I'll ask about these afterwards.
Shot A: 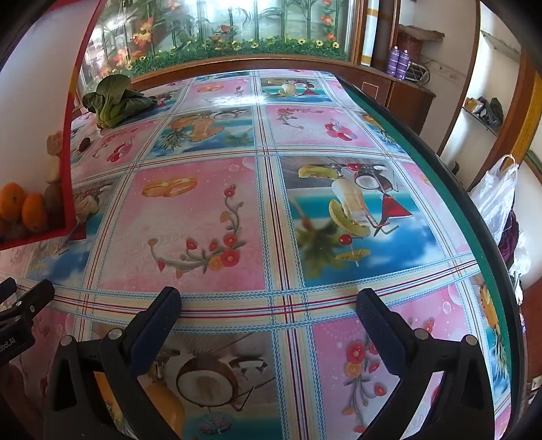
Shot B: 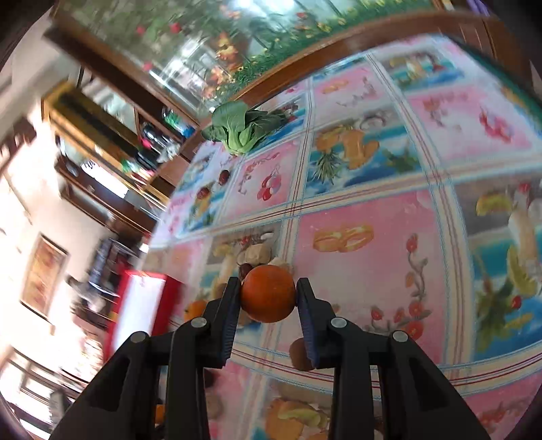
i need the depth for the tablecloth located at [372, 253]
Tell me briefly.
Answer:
0.136 m, roughly.
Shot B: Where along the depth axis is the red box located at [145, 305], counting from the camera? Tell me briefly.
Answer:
I'd say 0.329 m.
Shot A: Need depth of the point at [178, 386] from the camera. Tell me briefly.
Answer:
That's 0.080 m.
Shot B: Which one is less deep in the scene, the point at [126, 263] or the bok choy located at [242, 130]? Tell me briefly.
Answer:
The bok choy located at [242, 130] is in front.
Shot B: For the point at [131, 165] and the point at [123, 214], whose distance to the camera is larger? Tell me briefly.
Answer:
I'd go with the point at [123, 214].
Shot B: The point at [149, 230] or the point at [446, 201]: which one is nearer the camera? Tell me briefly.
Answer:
the point at [446, 201]
